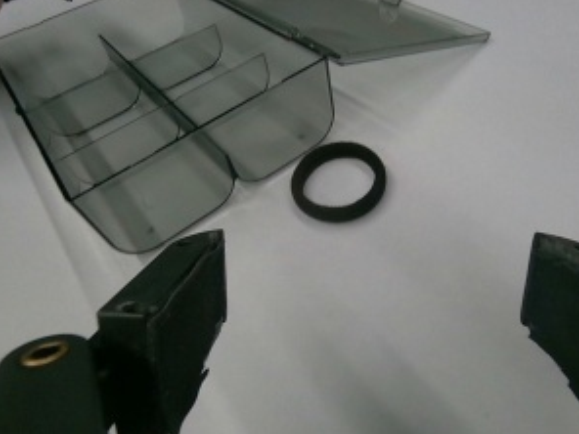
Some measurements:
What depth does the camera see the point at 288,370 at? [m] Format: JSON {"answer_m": 0.150}
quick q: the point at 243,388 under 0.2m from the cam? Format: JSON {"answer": true}
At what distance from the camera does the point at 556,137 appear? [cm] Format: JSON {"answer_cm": 19.1}
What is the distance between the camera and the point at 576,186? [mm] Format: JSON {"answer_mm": 171}
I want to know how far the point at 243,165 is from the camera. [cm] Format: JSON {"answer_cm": 20.2}
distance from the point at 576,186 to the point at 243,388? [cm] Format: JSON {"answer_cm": 15.8}
